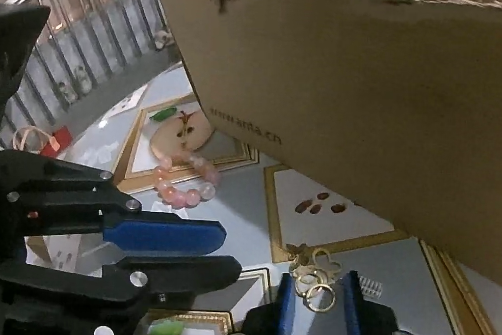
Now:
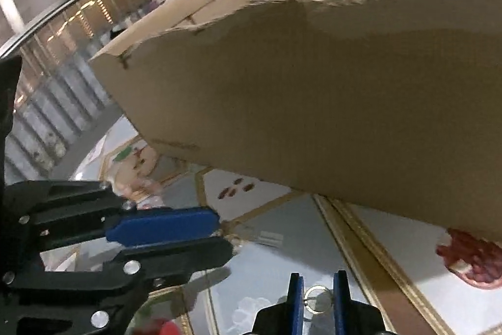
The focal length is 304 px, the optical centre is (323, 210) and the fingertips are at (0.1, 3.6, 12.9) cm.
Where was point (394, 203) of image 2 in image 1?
out of view
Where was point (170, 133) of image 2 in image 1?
[233, 106]
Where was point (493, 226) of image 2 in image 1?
out of view
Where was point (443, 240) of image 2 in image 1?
out of view
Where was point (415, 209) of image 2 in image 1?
out of view
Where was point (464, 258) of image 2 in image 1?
out of view
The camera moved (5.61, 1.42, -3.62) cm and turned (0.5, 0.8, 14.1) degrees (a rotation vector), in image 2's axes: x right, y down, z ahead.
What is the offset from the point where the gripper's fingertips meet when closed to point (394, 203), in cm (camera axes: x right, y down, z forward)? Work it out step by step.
In image 1: out of view, so can't triangulate
Depth ≈ 15.4 cm
Right of the camera = (x - centre x) * depth / focal length = (394 - 323) * 15.4 / 304 = 3.6 cm
Down from the camera = (y - centre y) * depth / focal length = (203 - 210) * 15.4 / 304 = -0.4 cm
Offset = (right, down, depth) - fingertips = (3.6, -0.4, 15.4) - (0.1, 3.6, 12.9) = (3.5, -4.0, 2.5) cm
If I closed now, would that point be between the fingertips? no
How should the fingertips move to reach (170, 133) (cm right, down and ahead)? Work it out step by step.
In image 1: (233, 106)
Lens distortion: too large to triangulate
Depth ≈ 20.7 cm
Right of the camera ≈ -11.8 cm
Down from the camera ≈ -5.9 cm
Offset = (right, down, depth) - fingertips = (-11.8, -5.9, 20.7) - (0.1, 3.6, 12.9) = (-11.9, -9.5, 7.8) cm
If I closed now, would that point be between the fingertips? no
